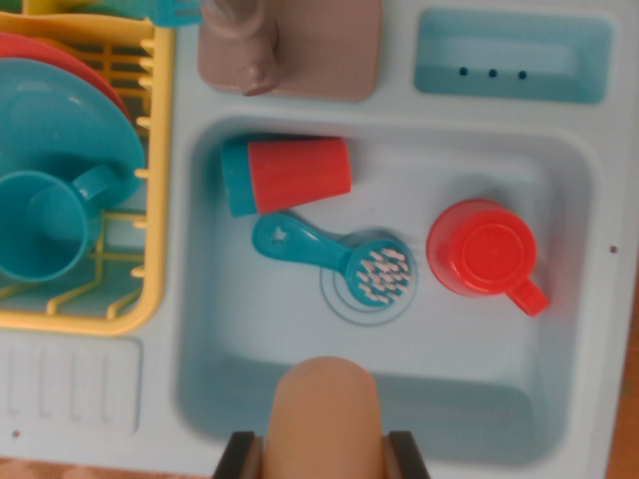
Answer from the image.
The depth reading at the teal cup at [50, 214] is 35.5 centimetres.
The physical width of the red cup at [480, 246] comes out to 6.2 centimetres.
